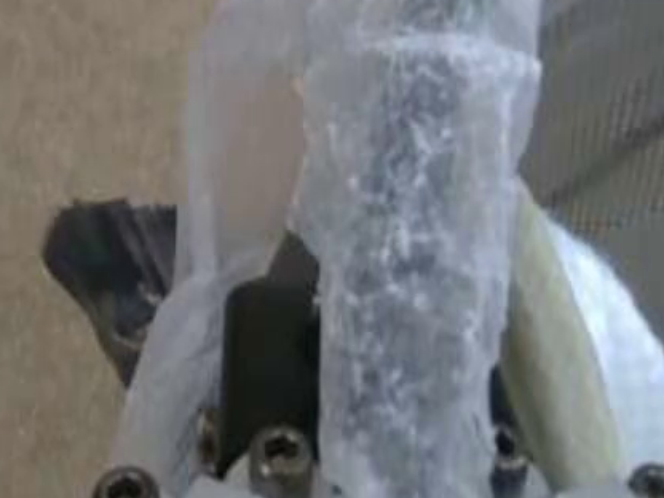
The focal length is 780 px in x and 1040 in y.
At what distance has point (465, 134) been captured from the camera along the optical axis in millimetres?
93

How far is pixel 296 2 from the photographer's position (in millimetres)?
116

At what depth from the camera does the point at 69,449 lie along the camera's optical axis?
1.338ft

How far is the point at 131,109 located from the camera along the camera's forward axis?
516mm

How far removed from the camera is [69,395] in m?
0.420

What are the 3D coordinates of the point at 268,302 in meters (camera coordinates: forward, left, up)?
(0.113, 0.009, -0.006)

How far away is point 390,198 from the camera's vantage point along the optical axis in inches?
3.56

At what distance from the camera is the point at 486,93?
0.093m

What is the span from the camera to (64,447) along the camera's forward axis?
1.338ft

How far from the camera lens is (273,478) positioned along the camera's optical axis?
95mm

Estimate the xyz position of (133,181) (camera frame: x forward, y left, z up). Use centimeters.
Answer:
(49.2, 12.7, 3.3)

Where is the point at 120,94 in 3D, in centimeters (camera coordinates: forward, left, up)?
(51.8, 14.3, 7.8)
